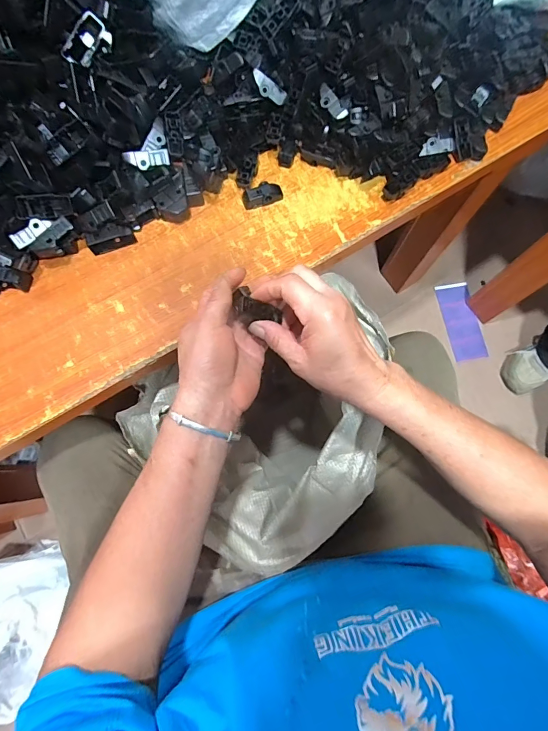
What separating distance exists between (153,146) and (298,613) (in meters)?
0.483

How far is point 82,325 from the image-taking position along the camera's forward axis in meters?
0.408

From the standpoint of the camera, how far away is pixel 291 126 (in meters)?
0.438

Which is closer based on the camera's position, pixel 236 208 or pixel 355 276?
pixel 236 208

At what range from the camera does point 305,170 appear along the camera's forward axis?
46.2 cm

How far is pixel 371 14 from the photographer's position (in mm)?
434

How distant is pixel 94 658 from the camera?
0.849ft

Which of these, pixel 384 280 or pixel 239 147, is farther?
pixel 384 280

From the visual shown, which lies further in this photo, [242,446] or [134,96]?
[242,446]

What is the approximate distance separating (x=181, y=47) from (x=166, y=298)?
314 mm

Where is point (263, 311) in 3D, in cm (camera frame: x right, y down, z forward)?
(-0.9, -4.9, 34.9)

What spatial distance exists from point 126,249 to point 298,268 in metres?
0.214

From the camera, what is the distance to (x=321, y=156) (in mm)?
445

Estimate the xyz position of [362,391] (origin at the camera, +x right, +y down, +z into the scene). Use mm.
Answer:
(73, 22, 318)

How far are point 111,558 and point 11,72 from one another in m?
0.458

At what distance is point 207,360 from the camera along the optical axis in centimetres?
30.4

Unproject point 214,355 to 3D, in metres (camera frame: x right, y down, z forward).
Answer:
(-0.048, -0.008, 0.308)

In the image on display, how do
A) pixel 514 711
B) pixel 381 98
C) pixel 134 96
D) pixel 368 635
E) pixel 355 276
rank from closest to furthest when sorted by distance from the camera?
pixel 514 711 → pixel 368 635 → pixel 134 96 → pixel 381 98 → pixel 355 276

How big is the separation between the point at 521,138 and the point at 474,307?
2.100 ft

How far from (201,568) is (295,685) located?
21.8cm

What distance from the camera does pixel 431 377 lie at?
0.512 meters

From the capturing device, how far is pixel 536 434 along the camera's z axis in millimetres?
987

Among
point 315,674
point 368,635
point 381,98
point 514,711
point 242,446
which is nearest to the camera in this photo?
point 514,711
